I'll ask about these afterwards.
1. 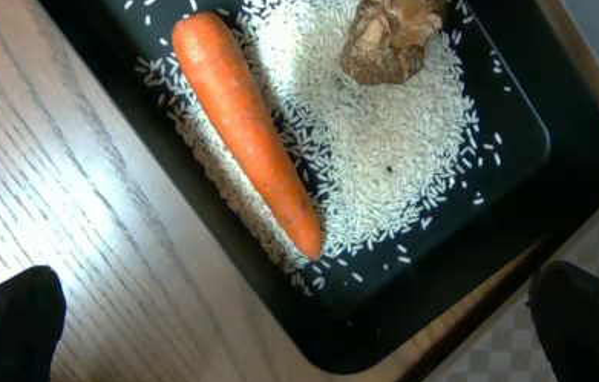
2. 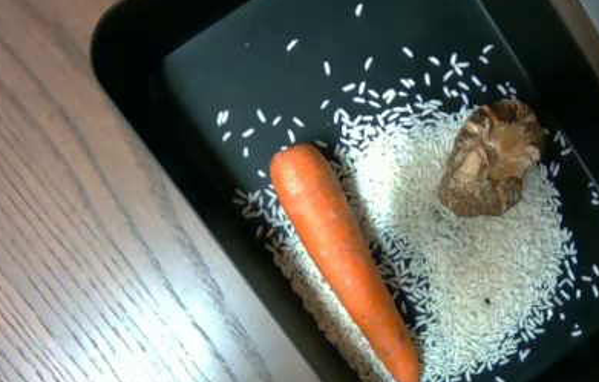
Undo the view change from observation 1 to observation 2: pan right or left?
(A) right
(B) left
(A)
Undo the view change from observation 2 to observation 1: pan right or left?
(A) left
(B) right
(A)
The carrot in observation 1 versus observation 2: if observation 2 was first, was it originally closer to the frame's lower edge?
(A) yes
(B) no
(A)
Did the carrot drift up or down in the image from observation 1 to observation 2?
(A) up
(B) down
(B)
